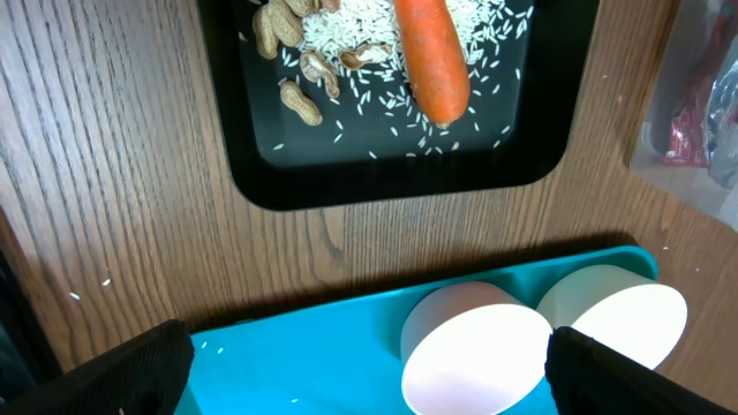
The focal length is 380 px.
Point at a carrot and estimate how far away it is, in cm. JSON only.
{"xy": [434, 53], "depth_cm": 18.6}
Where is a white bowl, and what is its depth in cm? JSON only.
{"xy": [626, 310], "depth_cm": 28.1}
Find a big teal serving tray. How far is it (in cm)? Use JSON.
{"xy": [306, 361], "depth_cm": 30.1}
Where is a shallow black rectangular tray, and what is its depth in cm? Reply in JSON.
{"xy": [321, 174], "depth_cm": 22.9}
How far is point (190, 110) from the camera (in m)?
0.20
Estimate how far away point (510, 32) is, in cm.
21.7
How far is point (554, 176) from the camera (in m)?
0.27
